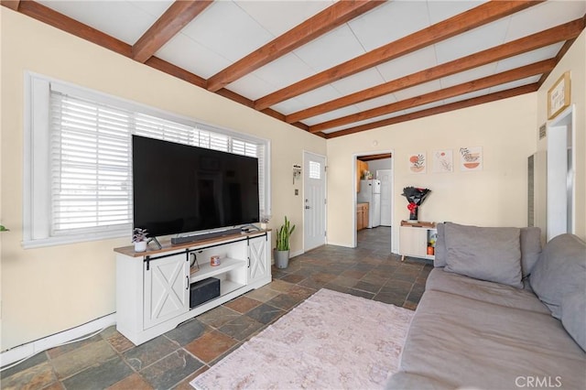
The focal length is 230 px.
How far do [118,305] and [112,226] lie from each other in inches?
27.9

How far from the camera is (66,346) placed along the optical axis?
181 centimetres

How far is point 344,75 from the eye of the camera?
2.58 metres

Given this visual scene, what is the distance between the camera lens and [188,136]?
271 centimetres

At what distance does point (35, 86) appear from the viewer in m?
1.72

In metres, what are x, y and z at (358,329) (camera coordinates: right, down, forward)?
(0.58, 1.18, 2.00)

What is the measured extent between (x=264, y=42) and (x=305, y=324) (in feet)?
8.83

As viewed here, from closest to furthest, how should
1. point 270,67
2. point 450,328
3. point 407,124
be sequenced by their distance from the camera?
point 450,328
point 270,67
point 407,124

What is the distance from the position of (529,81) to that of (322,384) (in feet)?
15.0

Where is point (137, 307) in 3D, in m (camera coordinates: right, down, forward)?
(-1.25, 0.90, 1.83)

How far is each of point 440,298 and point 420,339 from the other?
1.87 ft

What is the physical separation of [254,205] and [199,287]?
3.91 ft

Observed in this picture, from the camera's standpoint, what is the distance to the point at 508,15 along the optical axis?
70.3 inches

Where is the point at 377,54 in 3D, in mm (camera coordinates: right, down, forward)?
(863, -1433, 2320)

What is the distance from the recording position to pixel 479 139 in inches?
148

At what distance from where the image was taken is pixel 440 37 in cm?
199

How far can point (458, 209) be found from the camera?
12.9ft

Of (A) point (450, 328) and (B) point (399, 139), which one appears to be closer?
(A) point (450, 328)

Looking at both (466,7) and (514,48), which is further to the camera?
(514,48)

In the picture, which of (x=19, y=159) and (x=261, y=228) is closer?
(x=19, y=159)

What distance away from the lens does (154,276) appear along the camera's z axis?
191 cm

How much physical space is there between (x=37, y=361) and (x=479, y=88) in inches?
210

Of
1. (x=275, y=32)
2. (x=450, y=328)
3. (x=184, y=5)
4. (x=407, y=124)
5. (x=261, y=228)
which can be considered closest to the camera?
(x=450, y=328)
